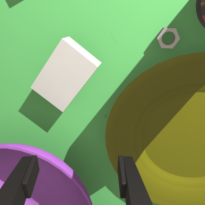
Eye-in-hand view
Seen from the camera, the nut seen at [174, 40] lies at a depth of 6.8 inches.
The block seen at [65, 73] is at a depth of 7.3 inches.
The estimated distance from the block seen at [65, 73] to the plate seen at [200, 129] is 5.5 inches.
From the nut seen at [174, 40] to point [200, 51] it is 1.1 inches.
